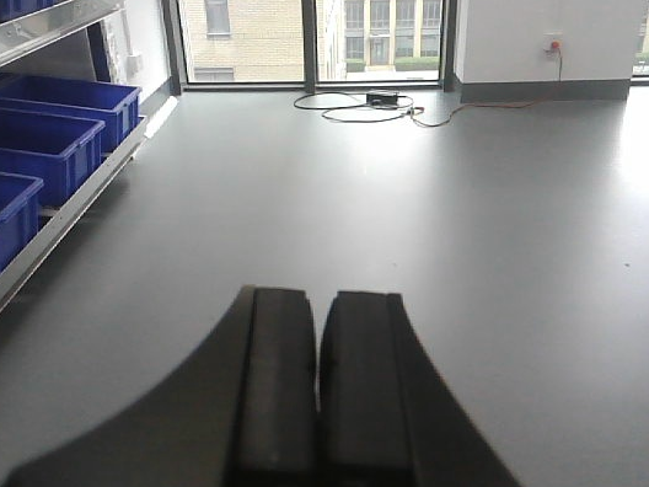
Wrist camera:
Does the surface at x=461, y=116 fall at a range of less than 6 metres from the camera? Return a boolean.
true
Please report the distance between the lens and the surface at x=617, y=85.
Measured from the camera, the surface at x=617, y=85 is 3.37 metres away.
Let me know the depth of the surface at x=177, y=68.
The z-distance from the camera to the surface at x=177, y=68 is 3.34 metres.
I need to know if the surface at x=354, y=479 is closer than 0.2 metres to the camera. Return a boolean.
true
The surface at x=505, y=16 or the surface at x=353, y=161: which one is nearer the camera?
Comparing how far the surface at x=505, y=16 and the surface at x=353, y=161 are from the camera, the nearer is the surface at x=353, y=161.
How far does the camera sit from the surface at x=434, y=118?
The surface at x=434, y=118 sits 2.99 metres from the camera.
Distance between the surface at x=505, y=16 and the surface at x=353, y=161 please
Measured in 3D, the distance from the surface at x=505, y=16 to the surface at x=353, y=161 is 1.79 metres.
